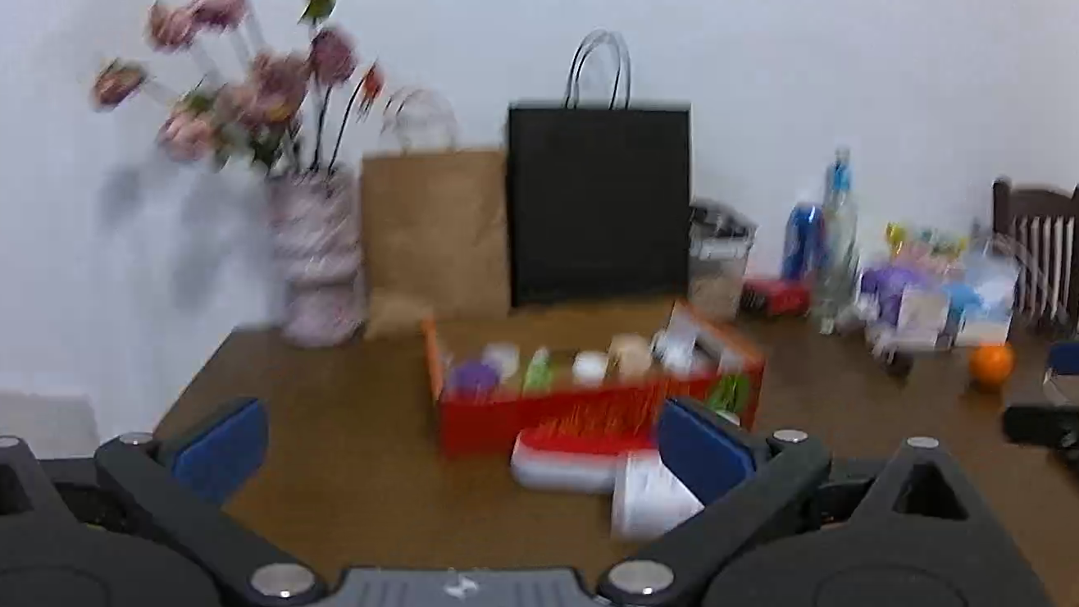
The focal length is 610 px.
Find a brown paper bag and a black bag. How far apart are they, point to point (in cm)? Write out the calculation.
Brown paper bag: at (433, 208), depth ≈ 87.2 cm
Black bag: at (597, 179), depth ≈ 82.8 cm
Offset across the image ≈ 23.0 cm
Depth offset = 87.2 - 82.8 = 4.4 cm
Straight-line distance = sqrt(offset across the image^2 + depth offset^2) = sqrt(23.0^2 + 4.4^2) = 23.4 cm
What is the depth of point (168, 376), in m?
0.971
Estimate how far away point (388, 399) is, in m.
0.679
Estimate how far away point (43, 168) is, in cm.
88.0
